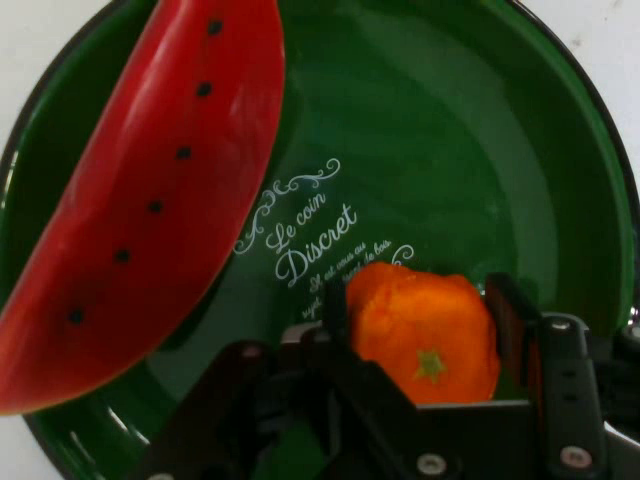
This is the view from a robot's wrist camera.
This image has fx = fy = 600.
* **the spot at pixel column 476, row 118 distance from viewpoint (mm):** 220
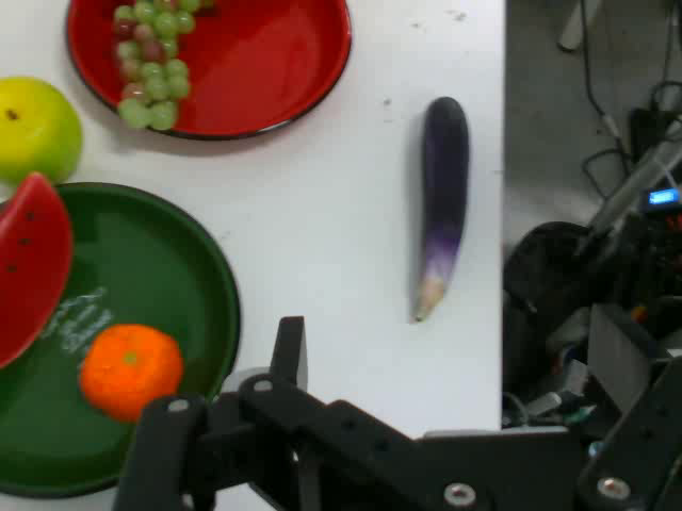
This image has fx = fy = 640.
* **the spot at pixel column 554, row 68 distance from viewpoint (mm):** 1611
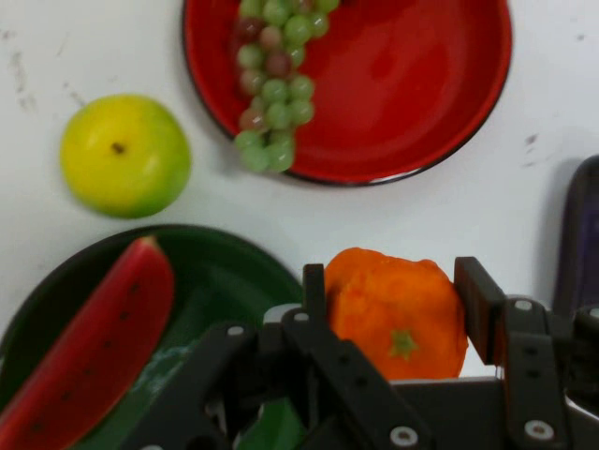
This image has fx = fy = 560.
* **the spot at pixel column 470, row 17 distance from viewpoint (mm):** 430
